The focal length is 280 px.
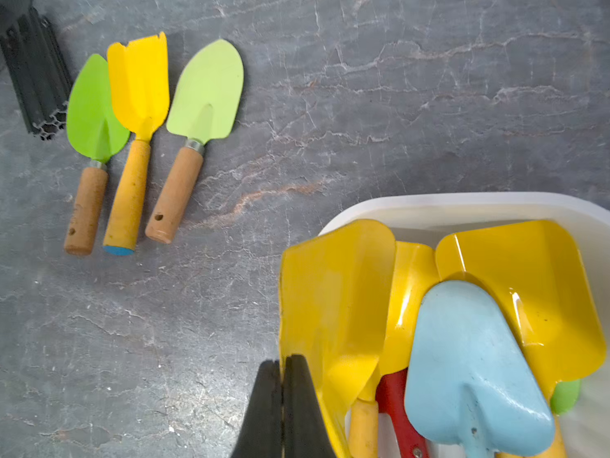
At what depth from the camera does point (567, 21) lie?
0.219 m

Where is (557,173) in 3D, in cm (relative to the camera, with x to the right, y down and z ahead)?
(17.3, -3.6, 20.7)

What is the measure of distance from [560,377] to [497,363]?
0.095 feet

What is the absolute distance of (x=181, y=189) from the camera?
0.751ft

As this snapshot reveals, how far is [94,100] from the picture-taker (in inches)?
10.98

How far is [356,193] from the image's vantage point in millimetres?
229

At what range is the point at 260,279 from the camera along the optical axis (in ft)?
0.763

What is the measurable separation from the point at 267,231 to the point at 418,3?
0.722ft

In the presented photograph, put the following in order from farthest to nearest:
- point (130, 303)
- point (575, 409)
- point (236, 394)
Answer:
1. point (130, 303)
2. point (236, 394)
3. point (575, 409)

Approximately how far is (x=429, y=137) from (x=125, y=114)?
29.1 cm

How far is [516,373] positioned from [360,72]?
226 millimetres

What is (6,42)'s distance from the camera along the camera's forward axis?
30.6 centimetres

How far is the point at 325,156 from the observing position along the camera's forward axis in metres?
0.237

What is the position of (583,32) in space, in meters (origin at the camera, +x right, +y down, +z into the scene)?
(0.199, -0.132, 0.216)

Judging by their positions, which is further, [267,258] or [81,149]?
[81,149]

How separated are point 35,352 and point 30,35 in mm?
341

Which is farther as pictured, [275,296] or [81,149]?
[81,149]

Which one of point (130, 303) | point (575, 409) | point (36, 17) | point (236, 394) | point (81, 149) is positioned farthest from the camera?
point (36, 17)

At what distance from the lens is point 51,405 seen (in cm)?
25.1

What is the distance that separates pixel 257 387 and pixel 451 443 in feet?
0.523

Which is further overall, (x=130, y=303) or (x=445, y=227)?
(x=130, y=303)

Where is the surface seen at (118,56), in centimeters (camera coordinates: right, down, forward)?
(-19.2, -16.6, 26.6)

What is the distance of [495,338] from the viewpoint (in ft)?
0.574
